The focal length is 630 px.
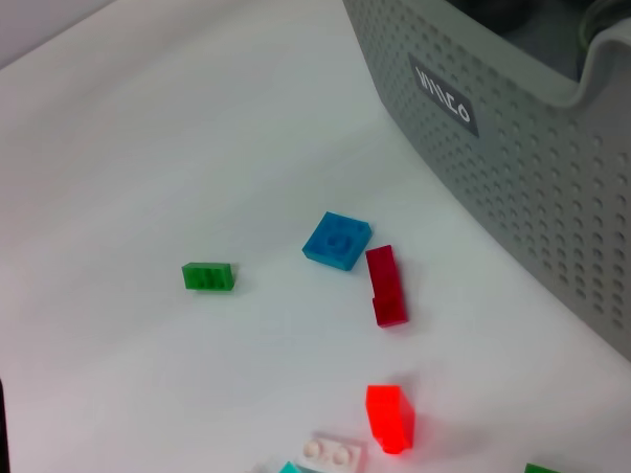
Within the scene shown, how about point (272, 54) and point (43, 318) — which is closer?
point (43, 318)

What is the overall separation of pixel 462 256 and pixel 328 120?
16.5 centimetres

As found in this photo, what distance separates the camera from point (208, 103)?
53.9 centimetres

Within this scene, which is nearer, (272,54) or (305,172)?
(305,172)

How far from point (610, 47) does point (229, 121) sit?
1.273ft

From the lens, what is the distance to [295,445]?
328mm

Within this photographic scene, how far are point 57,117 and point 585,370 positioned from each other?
51.9 centimetres

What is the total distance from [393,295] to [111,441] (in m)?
0.184

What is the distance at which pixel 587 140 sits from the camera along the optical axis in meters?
0.199

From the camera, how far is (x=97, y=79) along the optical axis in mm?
629

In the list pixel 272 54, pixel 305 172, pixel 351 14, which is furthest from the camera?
pixel 272 54

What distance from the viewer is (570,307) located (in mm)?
307

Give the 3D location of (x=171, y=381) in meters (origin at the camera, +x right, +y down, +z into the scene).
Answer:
(-0.086, 0.087, 0.381)

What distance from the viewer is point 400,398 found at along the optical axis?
0.292 meters

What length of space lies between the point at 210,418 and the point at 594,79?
0.888 feet

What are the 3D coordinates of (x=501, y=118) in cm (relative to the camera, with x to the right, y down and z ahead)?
(7.2, -4.5, 24.4)

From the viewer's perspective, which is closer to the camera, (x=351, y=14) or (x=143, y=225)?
(x=351, y=14)

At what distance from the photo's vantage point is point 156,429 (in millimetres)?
364

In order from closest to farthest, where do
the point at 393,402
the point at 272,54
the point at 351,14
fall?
the point at 393,402 < the point at 351,14 < the point at 272,54

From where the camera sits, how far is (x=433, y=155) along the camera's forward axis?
365mm

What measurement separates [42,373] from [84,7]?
1.489 ft

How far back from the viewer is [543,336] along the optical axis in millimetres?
315

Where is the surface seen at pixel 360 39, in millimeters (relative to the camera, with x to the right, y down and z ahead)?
(28, -121, 392)
